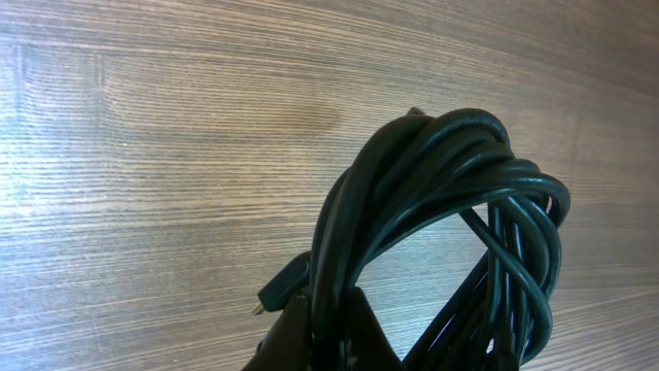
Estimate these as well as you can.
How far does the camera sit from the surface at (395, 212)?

Around 8.9cm

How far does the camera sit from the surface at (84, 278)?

Around 19.4cm

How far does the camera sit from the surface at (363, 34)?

Around 25.9cm

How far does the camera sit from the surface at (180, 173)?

Around 21.2cm

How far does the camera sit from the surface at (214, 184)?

Around 22.1cm

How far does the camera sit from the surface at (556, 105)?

Around 35.1cm

